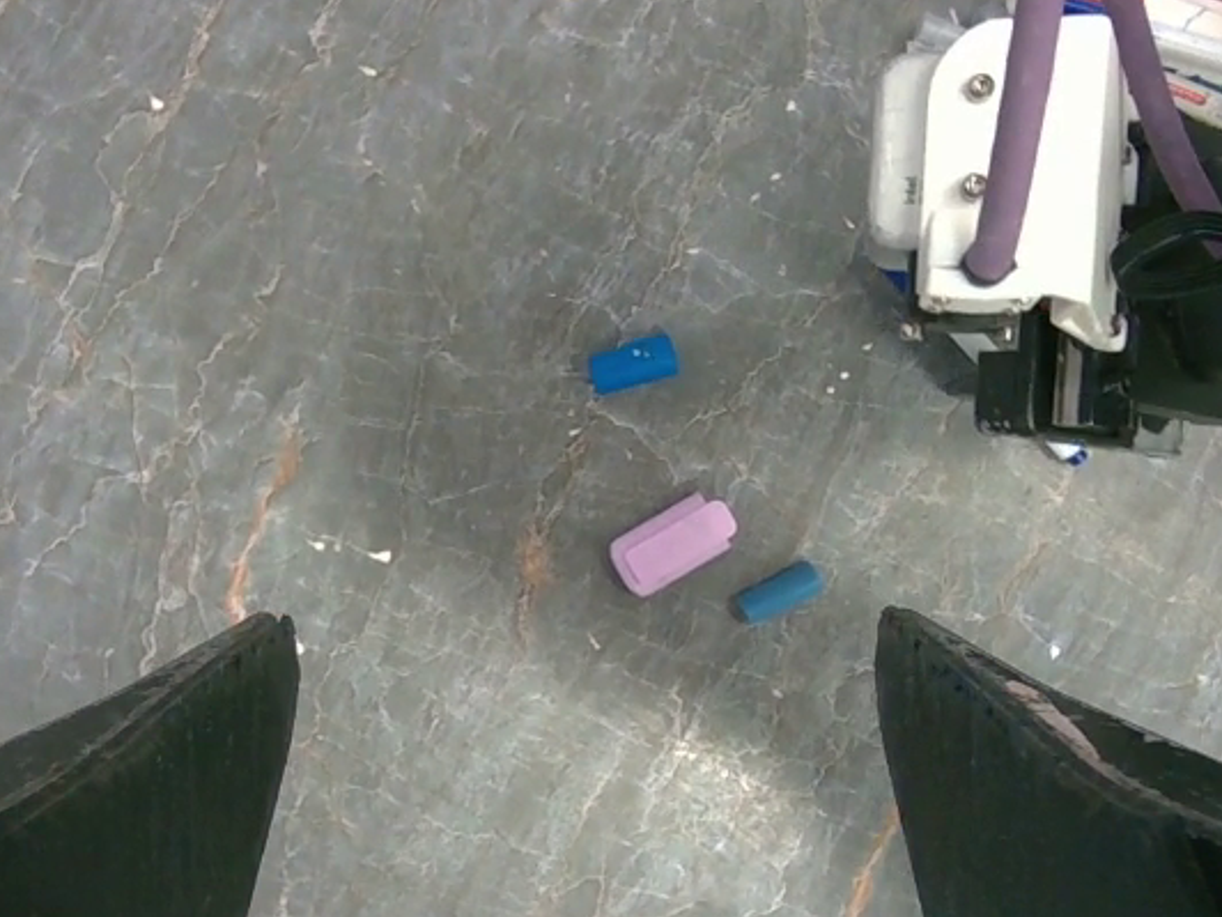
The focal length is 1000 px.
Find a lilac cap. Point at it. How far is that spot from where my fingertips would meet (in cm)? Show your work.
Where the fingertips would meet: at (581, 630), depth ≈ 14.9 cm
Lilac cap: at (683, 536), depth ≈ 35.6 cm
Forward = object depth - fingertip depth = 35.6 - 14.9 = 20.7 cm
Right of the fingertips ≈ 3.4 cm
Down from the fingertips ≈ -0.8 cm
Straight-line distance = √(forward² + right² + down²) = √(20.7² + 3.4² + (-0.8)²) = 21.0 cm
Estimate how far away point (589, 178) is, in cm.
36.4
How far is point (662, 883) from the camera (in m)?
0.380
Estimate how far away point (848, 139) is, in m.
0.364
